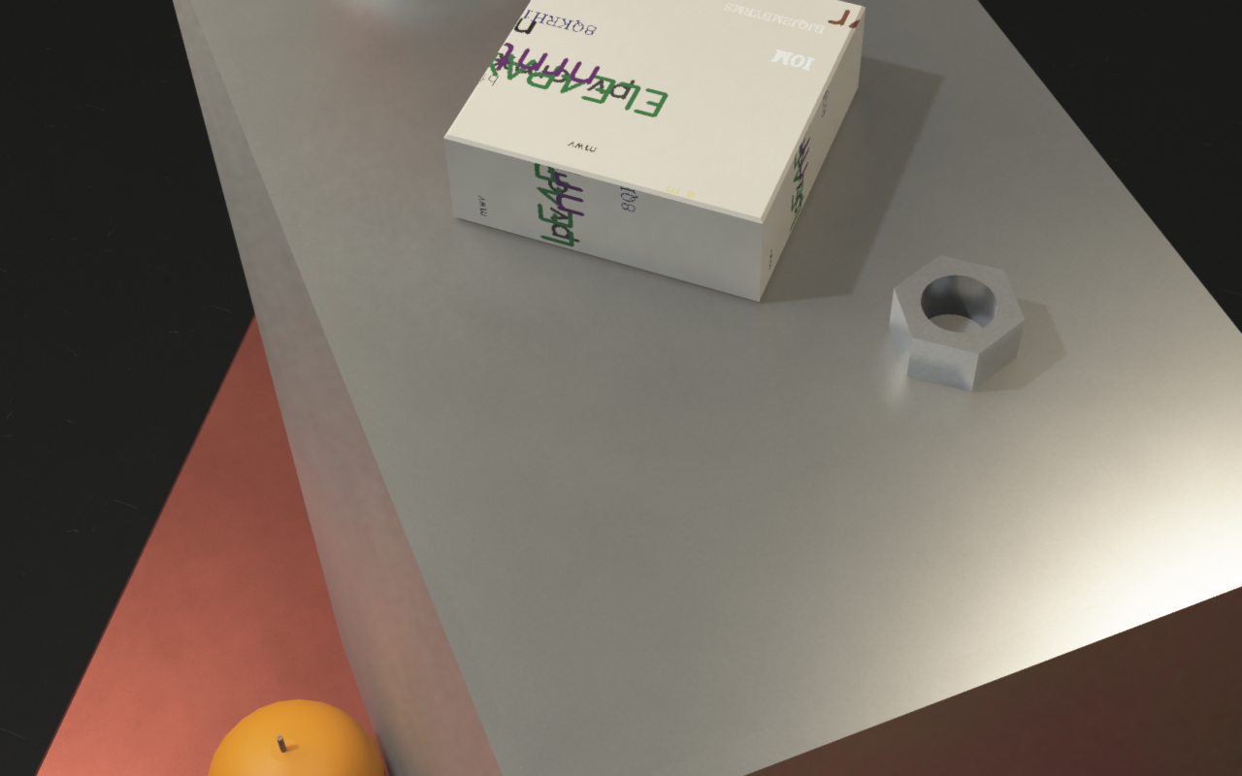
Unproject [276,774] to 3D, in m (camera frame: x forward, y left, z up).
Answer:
(0.777, 0.138, -0.155)

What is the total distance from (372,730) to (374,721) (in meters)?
0.04

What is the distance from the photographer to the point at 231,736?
79.7cm

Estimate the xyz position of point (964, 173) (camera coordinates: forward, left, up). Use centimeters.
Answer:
(47.5, -8.4, 5.3)

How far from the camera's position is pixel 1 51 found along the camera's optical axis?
87.57 inches

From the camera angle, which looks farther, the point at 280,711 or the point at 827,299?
the point at 280,711

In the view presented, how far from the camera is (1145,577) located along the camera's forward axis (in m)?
0.40

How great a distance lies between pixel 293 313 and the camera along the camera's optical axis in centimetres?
52.4

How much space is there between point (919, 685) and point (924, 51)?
187mm

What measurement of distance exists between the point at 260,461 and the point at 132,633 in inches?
4.29

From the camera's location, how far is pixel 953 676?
15.27 inches

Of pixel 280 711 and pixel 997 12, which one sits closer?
pixel 280 711

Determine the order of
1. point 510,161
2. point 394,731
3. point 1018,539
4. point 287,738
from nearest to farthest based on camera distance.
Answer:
point 1018,539 < point 510,161 < point 394,731 < point 287,738

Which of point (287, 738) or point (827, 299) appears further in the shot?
point (287, 738)

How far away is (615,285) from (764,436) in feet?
0.18

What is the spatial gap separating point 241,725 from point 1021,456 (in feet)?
1.53

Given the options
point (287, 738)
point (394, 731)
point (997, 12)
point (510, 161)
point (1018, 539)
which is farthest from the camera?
point (997, 12)

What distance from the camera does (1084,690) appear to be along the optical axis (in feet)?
1.34

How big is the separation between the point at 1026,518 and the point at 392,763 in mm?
439

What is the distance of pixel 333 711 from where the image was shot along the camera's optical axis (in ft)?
2.64

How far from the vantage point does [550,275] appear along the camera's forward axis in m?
0.46

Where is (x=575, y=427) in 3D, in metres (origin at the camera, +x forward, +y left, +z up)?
(0.430, 0.010, -0.009)

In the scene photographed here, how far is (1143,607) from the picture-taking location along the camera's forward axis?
0.40 metres
